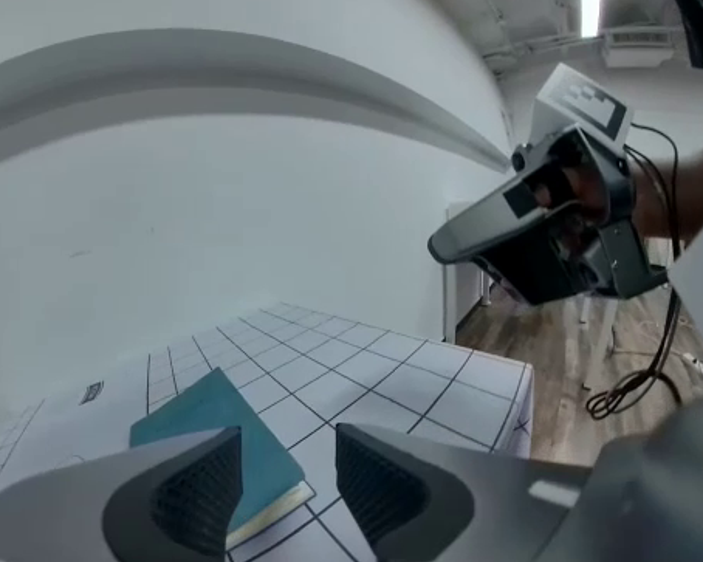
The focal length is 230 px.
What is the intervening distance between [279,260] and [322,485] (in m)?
0.611

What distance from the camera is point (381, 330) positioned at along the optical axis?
0.403 metres

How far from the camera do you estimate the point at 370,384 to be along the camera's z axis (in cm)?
26.3

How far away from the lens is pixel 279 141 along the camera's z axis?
658 mm

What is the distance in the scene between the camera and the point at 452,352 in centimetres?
31.0

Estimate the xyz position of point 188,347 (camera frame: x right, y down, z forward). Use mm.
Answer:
(-361, 144, 422)

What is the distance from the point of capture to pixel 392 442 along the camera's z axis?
7.1 cm

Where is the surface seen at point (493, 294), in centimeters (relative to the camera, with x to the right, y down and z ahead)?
(158.3, 11.7, 254.0)

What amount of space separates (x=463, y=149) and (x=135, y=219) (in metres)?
2.194

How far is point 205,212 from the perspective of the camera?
1.679 ft

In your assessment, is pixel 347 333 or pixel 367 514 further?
pixel 347 333

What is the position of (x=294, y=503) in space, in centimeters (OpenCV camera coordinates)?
(-3.2, 16.2, 12.1)

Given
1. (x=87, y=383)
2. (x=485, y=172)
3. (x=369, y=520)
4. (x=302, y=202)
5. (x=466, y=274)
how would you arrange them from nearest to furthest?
(x=369, y=520), (x=87, y=383), (x=302, y=202), (x=466, y=274), (x=485, y=172)

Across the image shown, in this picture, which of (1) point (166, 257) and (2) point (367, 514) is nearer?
(2) point (367, 514)

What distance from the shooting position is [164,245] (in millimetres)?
442

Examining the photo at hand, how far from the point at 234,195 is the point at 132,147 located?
0.288 m

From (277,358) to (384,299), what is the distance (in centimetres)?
76.7

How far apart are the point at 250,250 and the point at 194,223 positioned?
0.542ft

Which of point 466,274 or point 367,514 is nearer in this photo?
point 367,514

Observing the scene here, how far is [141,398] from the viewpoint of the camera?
0.243m

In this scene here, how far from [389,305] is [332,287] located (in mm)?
370

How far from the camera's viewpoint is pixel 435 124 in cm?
139.0

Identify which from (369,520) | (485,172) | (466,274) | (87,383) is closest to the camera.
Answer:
(369,520)
